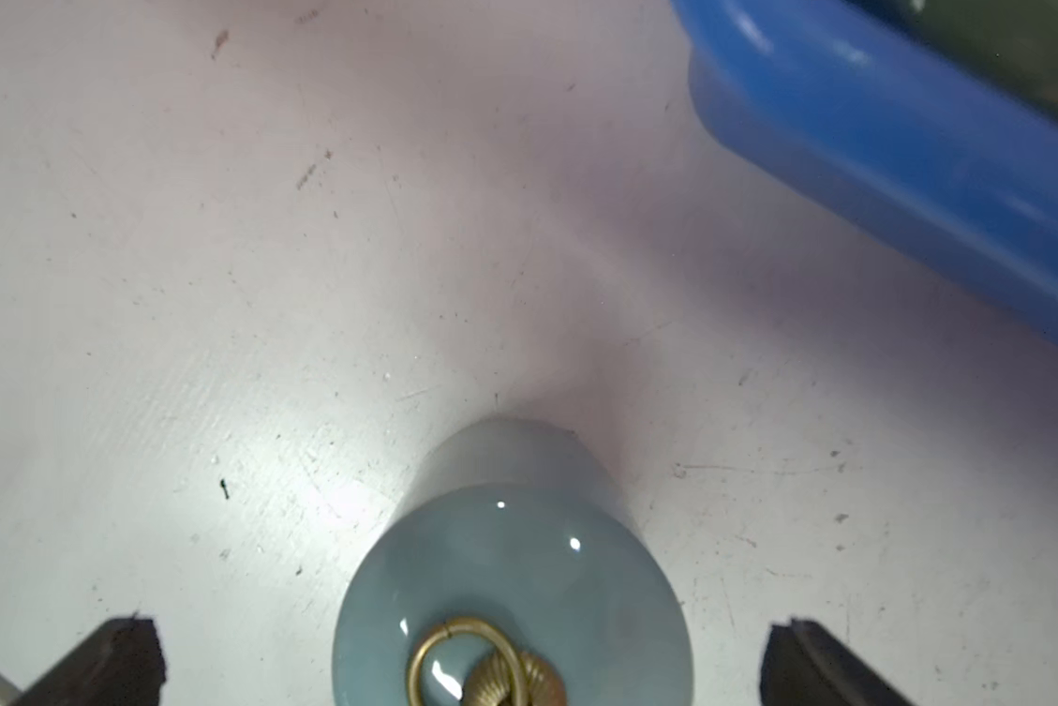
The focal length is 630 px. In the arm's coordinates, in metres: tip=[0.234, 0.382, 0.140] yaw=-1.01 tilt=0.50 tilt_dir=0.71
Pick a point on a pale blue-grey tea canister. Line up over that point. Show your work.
Pale blue-grey tea canister: pixel (511, 674)
Where the gripper would land: (490, 567)
Offset right in the image ≈ 0.005 m
Offset up in the image ≈ -0.017 m
Image right, in the arm's axes = (cos(yaw), sin(yaw)) = (cos(-1.01), sin(-1.01)) = (0.532, -0.847)
Image up, in the arm's axes = (-sin(yaw), cos(yaw)) = (0.847, 0.532)
Move = offset right × image right + offset up × image up = 0.005 × (0.532, -0.847) + (-0.017) × (0.847, 0.532) = (-0.012, -0.013) m
Target = tip + move = (0.234, 0.382) + (-0.012, -0.013) = (0.222, 0.369) m
Distance to move = √((-0.012)² + (-0.013)²) = 0.018 m
Lined up before the move (within 0.02 m)? 0.018 < 0.02, so yes
